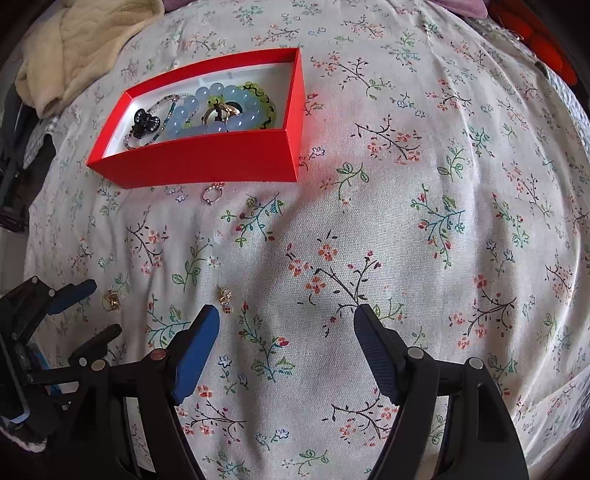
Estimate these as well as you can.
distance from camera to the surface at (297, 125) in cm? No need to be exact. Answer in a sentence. From where the picture was taken, the surface at (297, 125) is about 13 cm away.
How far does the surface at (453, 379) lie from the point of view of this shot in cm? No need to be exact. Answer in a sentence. By my estimate, the surface at (453, 379) is 6 cm from the camera.
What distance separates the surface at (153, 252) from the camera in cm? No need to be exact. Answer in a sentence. In camera coordinates, the surface at (153, 252) has a depth of 16 cm.
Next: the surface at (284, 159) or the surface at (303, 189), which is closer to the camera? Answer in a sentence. Of the surface at (303, 189) and the surface at (284, 159), the one nearer the lens is the surface at (284, 159).
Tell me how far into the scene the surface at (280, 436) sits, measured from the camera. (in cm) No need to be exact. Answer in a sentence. The camera's distance to the surface at (280, 436) comes out to 11 cm.
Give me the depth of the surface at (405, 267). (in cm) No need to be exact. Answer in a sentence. The distance between the lens and the surface at (405, 267) is 13 cm.
